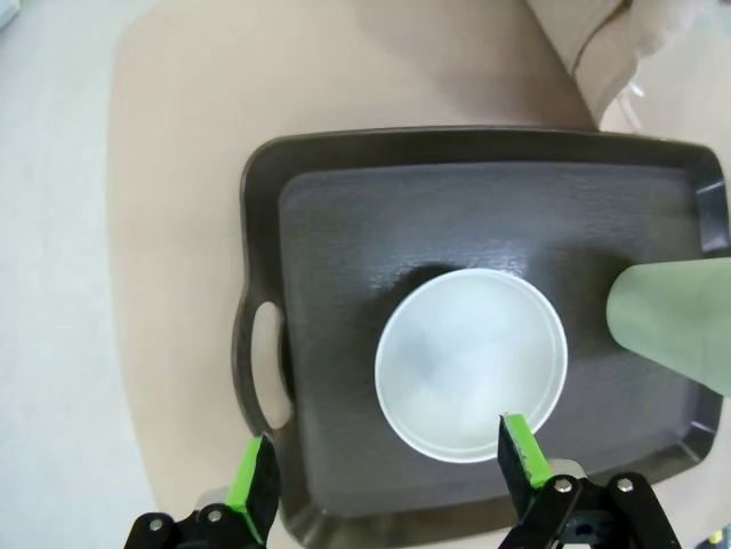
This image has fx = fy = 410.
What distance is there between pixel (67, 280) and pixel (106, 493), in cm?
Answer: 18.0 cm
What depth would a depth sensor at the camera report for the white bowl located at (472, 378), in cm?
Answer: 27.7 cm
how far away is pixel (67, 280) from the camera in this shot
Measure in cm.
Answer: 26.1 cm
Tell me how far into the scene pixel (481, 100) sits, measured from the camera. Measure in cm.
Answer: 28.8 cm
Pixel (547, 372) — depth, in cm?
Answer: 26.4 cm
